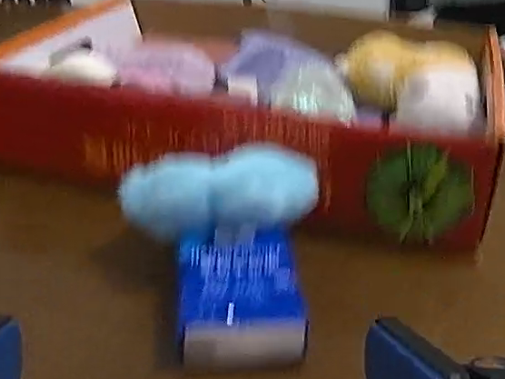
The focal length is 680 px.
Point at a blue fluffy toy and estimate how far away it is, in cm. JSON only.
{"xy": [262, 186], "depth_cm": 30.0}
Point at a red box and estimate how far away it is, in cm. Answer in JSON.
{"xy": [408, 186], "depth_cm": 32.9}
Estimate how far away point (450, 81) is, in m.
0.417
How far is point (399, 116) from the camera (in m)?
0.429
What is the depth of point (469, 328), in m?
0.288
